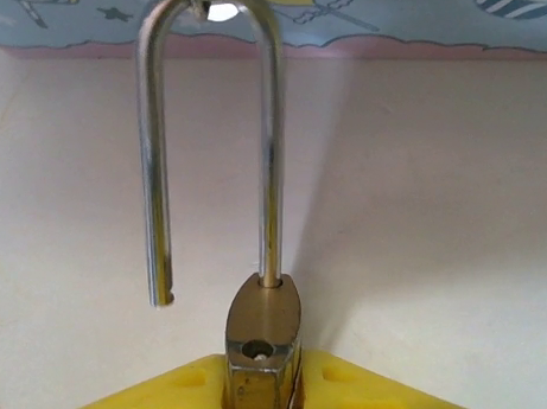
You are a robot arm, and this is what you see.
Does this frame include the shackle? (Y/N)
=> Y
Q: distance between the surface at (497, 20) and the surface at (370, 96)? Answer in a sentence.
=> I get 2.9cm.
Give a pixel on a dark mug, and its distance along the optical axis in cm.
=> I don't see any dark mug in this image.
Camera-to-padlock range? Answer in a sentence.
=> The padlock sits about 8.1cm away.
